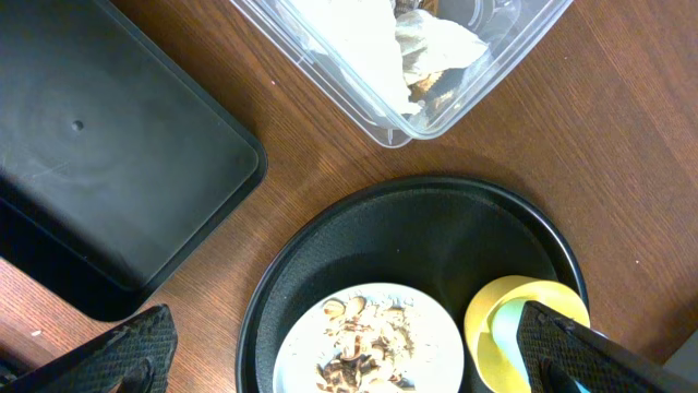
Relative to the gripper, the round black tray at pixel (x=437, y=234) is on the right.
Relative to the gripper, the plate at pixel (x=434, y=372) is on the right.
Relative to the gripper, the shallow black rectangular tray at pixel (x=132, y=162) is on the left.
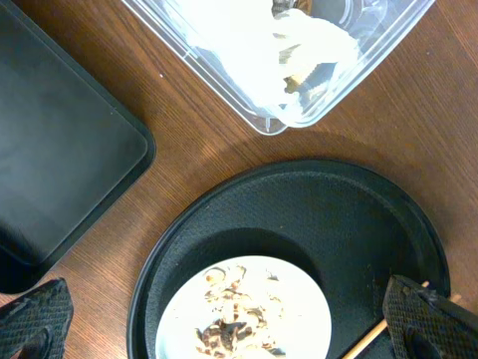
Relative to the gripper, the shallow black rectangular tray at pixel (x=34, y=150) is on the left.
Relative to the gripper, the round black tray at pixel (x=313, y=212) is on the right.
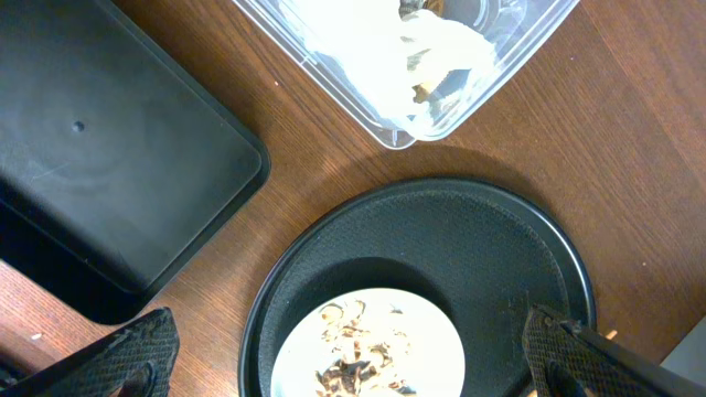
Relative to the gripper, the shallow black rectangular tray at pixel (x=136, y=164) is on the left.
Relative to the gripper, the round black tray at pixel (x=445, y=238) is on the right.
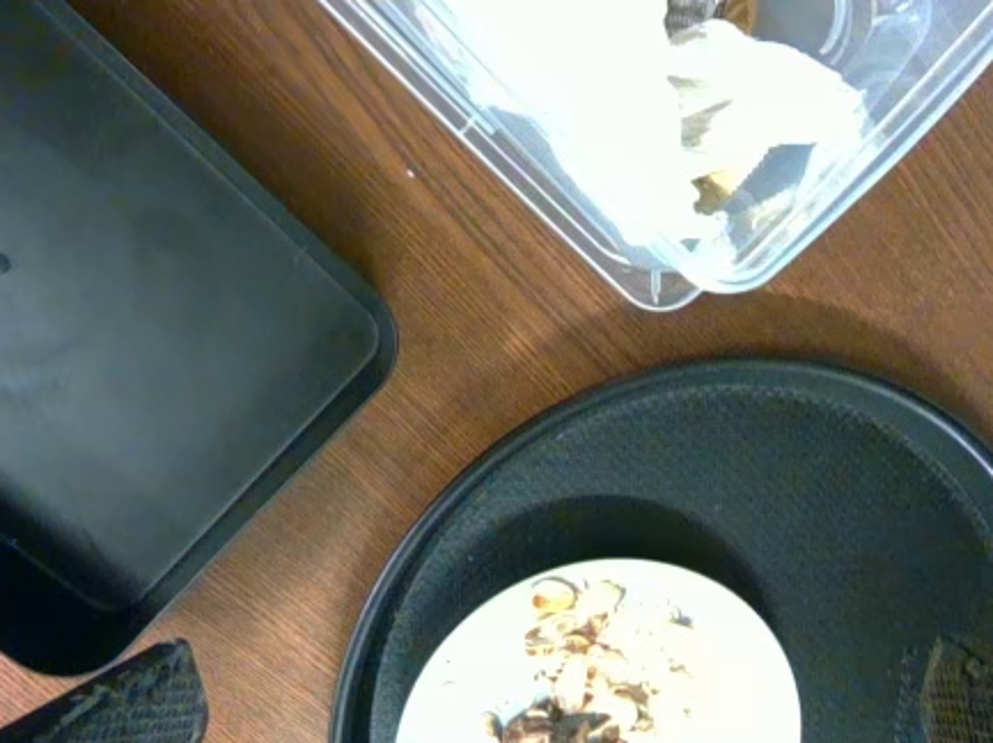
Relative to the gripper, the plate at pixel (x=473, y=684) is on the left.
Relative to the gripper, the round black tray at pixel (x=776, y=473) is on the right.
